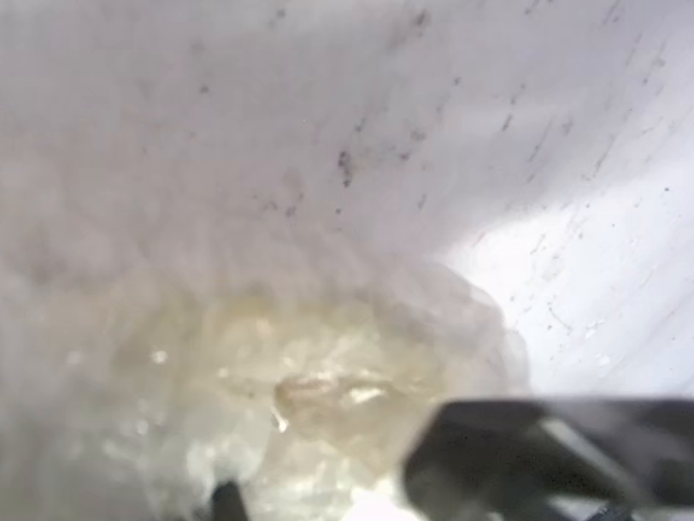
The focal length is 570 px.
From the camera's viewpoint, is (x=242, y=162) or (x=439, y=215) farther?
(x=439, y=215)

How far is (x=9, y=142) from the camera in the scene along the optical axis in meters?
0.053

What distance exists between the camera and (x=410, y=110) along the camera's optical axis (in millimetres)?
91

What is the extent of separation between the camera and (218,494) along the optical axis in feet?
0.291

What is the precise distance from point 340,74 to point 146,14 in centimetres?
3.0

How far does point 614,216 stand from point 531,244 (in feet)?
0.122

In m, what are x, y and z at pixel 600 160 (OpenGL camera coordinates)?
(0.055, 0.022, -0.145)

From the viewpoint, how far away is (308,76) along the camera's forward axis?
74 millimetres

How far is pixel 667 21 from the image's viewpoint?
0.124 m

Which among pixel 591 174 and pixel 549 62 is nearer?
pixel 549 62

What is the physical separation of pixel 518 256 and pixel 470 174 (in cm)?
4.2

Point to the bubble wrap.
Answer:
[282, 377]

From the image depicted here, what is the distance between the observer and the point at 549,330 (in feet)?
0.654

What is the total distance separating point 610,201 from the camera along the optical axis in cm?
16.5

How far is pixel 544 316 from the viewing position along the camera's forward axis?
0.613 feet

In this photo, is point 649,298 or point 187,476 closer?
point 187,476

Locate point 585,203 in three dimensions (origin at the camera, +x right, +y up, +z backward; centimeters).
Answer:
(5.5, 1.4, -15.7)

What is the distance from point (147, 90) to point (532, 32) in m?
0.066
